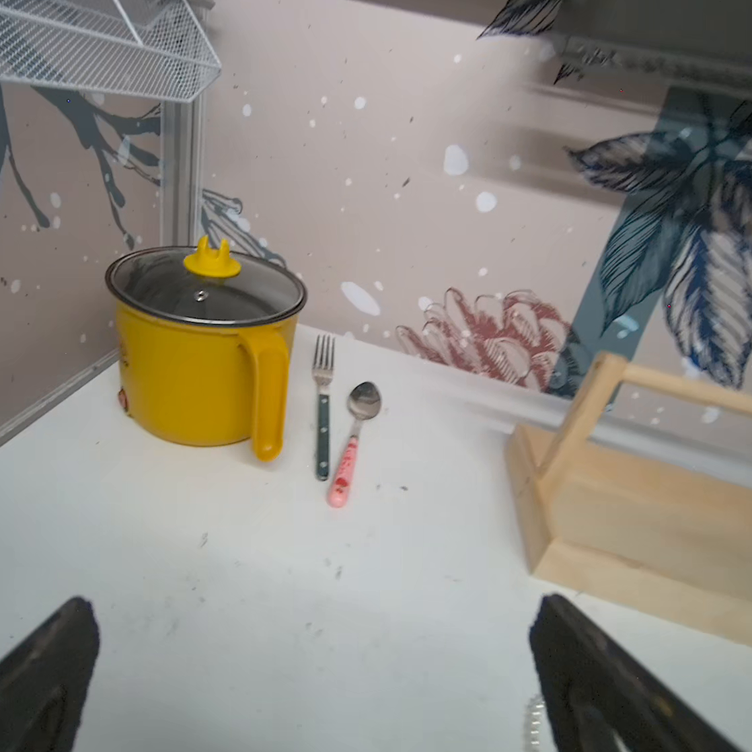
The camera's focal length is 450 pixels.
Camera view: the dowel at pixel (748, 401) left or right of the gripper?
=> Right
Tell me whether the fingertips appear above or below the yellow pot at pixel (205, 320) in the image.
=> Below
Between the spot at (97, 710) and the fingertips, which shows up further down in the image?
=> The spot at (97, 710)
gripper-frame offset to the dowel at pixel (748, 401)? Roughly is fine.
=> Right 311 millimetres, down 82 millimetres, forward 213 millimetres
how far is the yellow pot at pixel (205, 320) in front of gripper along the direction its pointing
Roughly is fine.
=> 247 millimetres
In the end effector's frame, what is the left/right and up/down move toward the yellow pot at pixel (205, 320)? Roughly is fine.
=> Left 78 millimetres, down 37 millimetres
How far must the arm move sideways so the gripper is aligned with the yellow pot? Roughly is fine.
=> Left 78 millimetres
